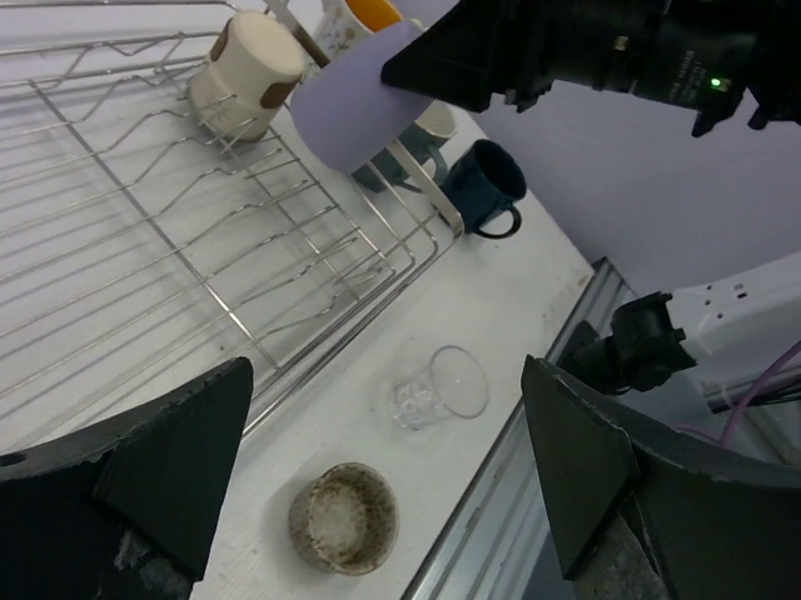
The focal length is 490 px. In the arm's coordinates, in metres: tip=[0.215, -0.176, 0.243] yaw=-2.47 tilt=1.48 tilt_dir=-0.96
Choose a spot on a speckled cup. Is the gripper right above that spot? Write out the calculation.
Speckled cup: pixel (343, 515)
Spot straight below the gripper: (175, 521)
Offset right in the picture ≈ 0.116 m
Offset up in the picture ≈ 0.016 m
Picture right, in the arm's axes = (cos(yaw), sin(yaw)) = (cos(-2.47), sin(-2.47)) = (-0.783, -0.622)
Picture up, in the arm's axes = (-sin(yaw), cos(yaw)) = (0.622, -0.783)
Move = offset right × picture right + offset up × picture up = 0.116 × (-0.783, -0.622) + 0.016 × (0.622, -0.783) = (-0.081, -0.085) m
New position = tip + move = (0.215, -0.176) + (-0.081, -0.085) = (0.134, -0.261) m
Length of the move = √((-0.081)² + (-0.085)²) = 0.117 m
Lined up (within 0.02 m)? 0.117 ≥ 0.02, so no
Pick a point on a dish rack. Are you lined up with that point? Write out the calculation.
Dish rack: pixel (168, 249)
Spot straight below the gripper: (175, 521)
Offset right in the picture ≈ -0.058 m
Offset up in the picture ≈ 0.193 m
Picture right, in the arm's axes = (cos(yaw), sin(yaw)) = (cos(-2.47), sin(-2.47)) = (-0.783, -0.622)
Picture up, in the arm's axes = (-sin(yaw), cos(yaw)) = (0.622, -0.783)
Move = offset right × picture right + offset up × picture up = -0.058 × (-0.783, -0.622) + 0.193 × (0.622, -0.783) = (0.165, -0.115) m
New position = tip + move = (0.215, -0.176) + (0.165, -0.115) = (0.380, -0.291) m
Length of the move = √(0.165² + (-0.115)²) = 0.201 m
Lined up (within 0.02 m)? 0.201 ≥ 0.02, so no
